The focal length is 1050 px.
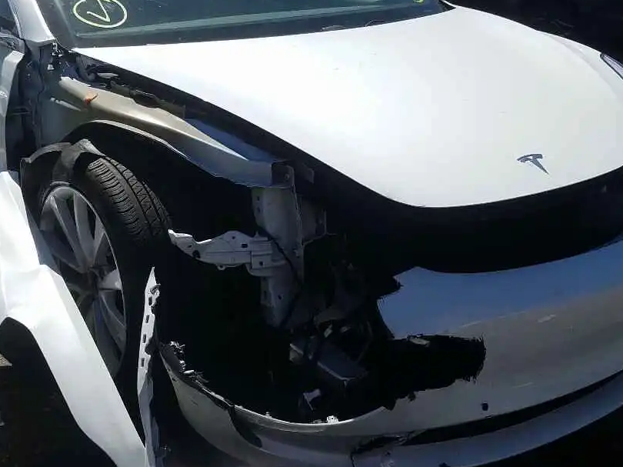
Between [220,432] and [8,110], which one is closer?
[220,432]

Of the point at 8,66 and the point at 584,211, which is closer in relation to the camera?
the point at 584,211

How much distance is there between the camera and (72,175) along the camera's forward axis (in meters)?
3.00

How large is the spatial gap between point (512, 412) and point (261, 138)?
97cm

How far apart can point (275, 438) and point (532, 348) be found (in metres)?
0.69

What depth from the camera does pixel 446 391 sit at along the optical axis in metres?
2.62

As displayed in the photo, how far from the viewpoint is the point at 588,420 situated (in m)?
2.88

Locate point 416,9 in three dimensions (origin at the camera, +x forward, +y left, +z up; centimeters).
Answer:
(403, -40, 85)

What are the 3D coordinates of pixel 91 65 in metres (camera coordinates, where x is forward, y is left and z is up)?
(3.21, 0.67, 0.51)

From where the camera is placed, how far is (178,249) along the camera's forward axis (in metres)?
2.81

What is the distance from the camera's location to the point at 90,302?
318cm

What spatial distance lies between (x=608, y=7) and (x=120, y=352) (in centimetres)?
398

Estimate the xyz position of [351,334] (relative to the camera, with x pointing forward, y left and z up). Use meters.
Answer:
(2.69, -0.10, -0.26)

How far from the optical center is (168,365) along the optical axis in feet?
8.91

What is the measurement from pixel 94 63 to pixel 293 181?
0.88 m

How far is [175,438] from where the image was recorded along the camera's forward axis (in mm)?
3024

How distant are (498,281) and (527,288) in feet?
0.24

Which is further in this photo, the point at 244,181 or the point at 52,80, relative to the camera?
the point at 52,80

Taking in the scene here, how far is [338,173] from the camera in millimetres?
2660

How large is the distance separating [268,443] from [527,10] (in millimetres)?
4452

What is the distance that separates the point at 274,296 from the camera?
2741mm
